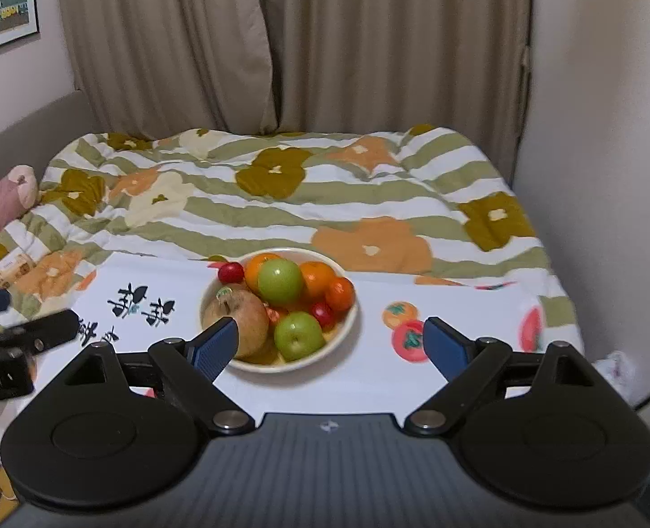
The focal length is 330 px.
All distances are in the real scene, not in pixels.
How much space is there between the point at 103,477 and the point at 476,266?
0.767 m

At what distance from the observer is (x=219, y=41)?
1.043 meters

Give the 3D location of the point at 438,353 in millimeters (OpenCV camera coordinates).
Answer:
(41, 33, 114)

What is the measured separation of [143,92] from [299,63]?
0.821 m

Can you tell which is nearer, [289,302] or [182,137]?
[289,302]

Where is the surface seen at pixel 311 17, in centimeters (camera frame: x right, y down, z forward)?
(-5.2, -94.4, 103.7)

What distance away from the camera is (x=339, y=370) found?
14.39 inches

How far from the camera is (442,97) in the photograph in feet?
3.933

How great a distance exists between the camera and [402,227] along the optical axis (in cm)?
81.4

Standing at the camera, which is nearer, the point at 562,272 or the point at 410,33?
the point at 562,272

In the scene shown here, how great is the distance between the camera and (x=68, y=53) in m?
1.108

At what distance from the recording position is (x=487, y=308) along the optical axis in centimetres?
41.4

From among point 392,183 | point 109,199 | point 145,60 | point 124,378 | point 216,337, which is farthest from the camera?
point 145,60

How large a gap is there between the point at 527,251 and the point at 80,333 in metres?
0.883

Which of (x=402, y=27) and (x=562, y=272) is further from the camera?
(x=402, y=27)

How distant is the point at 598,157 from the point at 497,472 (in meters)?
1.022

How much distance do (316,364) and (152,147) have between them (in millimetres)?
1491

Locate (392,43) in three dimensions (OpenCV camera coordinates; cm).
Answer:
(26.1, -84.8, 107.7)

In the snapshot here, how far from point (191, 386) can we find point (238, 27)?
1291 mm

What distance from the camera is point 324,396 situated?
342mm

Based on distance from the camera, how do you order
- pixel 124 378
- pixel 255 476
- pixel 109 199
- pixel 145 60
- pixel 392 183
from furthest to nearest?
pixel 145 60
pixel 109 199
pixel 392 183
pixel 124 378
pixel 255 476

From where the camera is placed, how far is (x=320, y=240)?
31.96 inches

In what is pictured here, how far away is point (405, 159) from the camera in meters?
1.127
